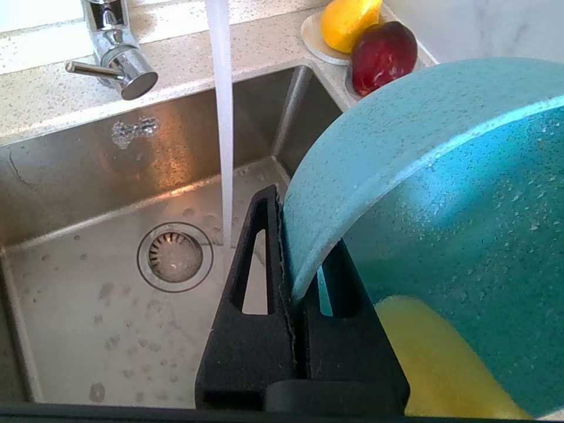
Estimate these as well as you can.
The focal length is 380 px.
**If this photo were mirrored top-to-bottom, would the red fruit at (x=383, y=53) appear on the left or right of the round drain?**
right

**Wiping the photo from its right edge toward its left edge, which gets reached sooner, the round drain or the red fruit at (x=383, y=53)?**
the red fruit

